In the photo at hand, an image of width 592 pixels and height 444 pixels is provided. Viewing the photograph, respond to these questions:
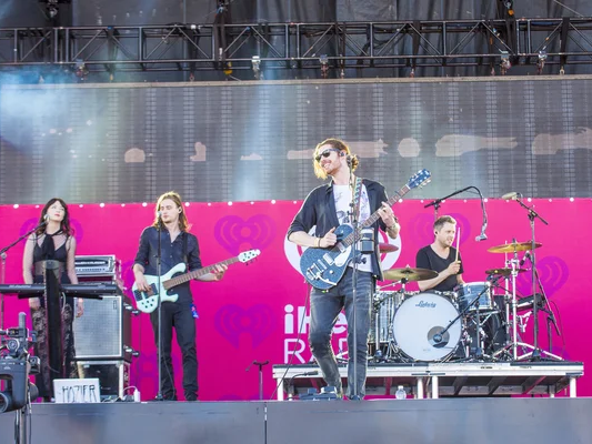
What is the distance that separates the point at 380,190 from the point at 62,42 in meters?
6.28

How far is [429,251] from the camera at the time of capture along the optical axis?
9291 millimetres

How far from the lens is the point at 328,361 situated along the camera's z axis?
629 cm

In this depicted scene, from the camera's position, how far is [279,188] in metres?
11.5

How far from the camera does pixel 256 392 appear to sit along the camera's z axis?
945 cm

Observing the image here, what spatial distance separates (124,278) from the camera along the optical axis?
9731 millimetres

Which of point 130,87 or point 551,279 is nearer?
point 551,279

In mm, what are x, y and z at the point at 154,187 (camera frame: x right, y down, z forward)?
(-1632, -405, 11543)

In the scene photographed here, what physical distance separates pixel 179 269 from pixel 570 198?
4296mm

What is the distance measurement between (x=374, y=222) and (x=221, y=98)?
568 centimetres

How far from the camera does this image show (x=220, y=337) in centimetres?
956

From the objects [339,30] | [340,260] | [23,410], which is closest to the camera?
[23,410]

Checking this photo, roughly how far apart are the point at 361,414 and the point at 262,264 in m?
4.63

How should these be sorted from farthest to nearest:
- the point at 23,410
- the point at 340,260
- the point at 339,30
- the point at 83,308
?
the point at 339,30, the point at 83,308, the point at 340,260, the point at 23,410

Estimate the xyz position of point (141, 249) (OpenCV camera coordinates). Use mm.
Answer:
(-1325, 234, 8563)

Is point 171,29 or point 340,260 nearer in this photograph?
point 340,260

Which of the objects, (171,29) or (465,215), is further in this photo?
(171,29)

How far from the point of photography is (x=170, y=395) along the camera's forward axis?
825cm

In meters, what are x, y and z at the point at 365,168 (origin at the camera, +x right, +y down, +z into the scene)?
(0.80, -0.62, 11.42)

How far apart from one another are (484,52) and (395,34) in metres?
1.13

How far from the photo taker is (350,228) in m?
6.36

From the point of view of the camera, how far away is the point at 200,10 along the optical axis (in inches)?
467

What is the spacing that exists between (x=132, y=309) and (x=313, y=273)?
344 cm
